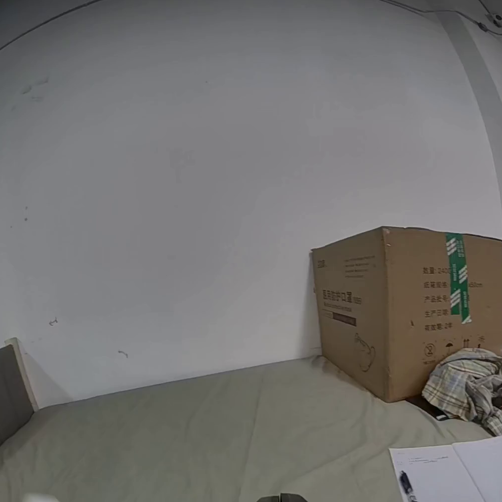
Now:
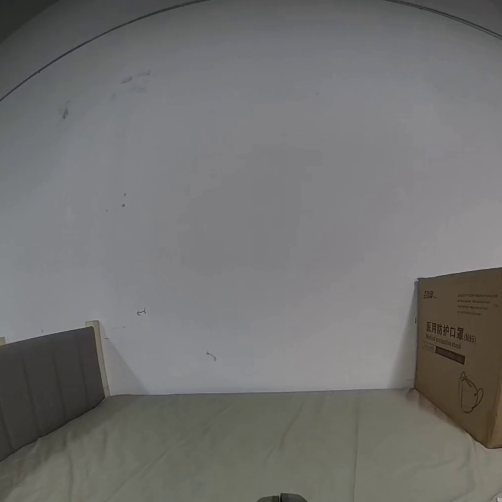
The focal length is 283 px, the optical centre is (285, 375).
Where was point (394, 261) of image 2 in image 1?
[286, 236]
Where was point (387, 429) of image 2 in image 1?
[287, 397]
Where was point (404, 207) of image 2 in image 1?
[293, 183]
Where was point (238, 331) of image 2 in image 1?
[144, 325]
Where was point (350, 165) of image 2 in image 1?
[237, 149]
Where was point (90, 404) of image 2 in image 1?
[20, 420]
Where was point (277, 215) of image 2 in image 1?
[168, 208]
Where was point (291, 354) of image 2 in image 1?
[196, 339]
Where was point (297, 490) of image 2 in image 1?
[196, 465]
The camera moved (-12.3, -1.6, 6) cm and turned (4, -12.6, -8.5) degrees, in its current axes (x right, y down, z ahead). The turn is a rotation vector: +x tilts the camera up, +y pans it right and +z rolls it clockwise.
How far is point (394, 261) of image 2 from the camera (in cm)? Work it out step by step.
Same point in image 1: (286, 236)
Lens distortion: too large to triangulate
Depth by eye ~ 110.3 cm
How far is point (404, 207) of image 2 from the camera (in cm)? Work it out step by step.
Same point in image 1: (293, 183)
Lens distortion: too large to triangulate
Depth by eye ~ 102.9 cm
